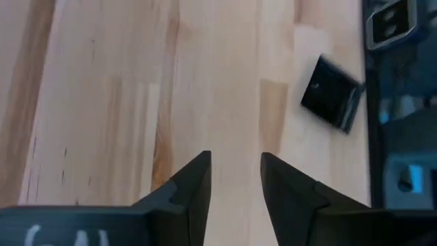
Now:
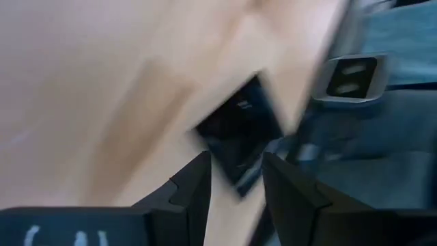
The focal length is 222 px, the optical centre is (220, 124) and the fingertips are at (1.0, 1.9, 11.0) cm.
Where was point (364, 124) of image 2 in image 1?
[419, 46]
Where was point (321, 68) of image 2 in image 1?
[364, 30]
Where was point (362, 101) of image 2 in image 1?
[407, 33]
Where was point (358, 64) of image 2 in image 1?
[390, 10]
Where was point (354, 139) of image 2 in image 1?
[416, 63]
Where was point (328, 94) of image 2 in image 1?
[378, 42]
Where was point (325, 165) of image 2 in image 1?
[398, 91]
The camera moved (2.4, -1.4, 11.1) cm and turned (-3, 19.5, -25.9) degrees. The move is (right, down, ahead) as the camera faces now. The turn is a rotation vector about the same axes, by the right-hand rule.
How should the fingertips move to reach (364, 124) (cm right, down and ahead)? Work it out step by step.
Same point in image 1: (419, 46)
Lens distortion: small
Corrected for the turn = (419, 46) rotated by (3, -19.5, 25.9) degrees = (326, 113)
Parallax in x = 326 - 364 = -38 px
Pixels from centre = 326 - 220 = 106 px
Depth = (focal length * move right - pixels from centre * move ahead) / parallax = (222 * 2.4 - 106 * 11.1) / (-38) = (532.8 - 1176.6) / (-38) = -643.8 / (-38) = 16.9 cm
Right of the camera ≈ 11.1 cm
Down from the camera ≈ 0.0 cm
Offset = (right, down, depth) - fingertips = (11.1, 0.0, 16.9) - (1.0, 1.9, 11.0) = (10.1, -1.9, 5.9) cm
If I closed now, would that point be between the fingertips? no
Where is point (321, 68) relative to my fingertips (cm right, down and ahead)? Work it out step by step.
Same point in image 1: (364, 30)
Lens distortion: small, but the parallax is too slight for a reliable depth
Depth by eye ≈ 20.0 cm
Right of the camera = (x - centre x) * depth / focal length = (321 - 220) * 20.0 / 222 = 9.1 cm
Down from the camera = (y - centre y) * depth / focal length = (68 - 124) * 20.0 / 222 = -5.0 cm
Offset = (right, down, depth) - fingertips = (9.1, -5.0, 20.0) - (1.0, 1.9, 11.0) = (8.1, -6.9, 9.0) cm
If I closed now, would that point be between the fingertips? no
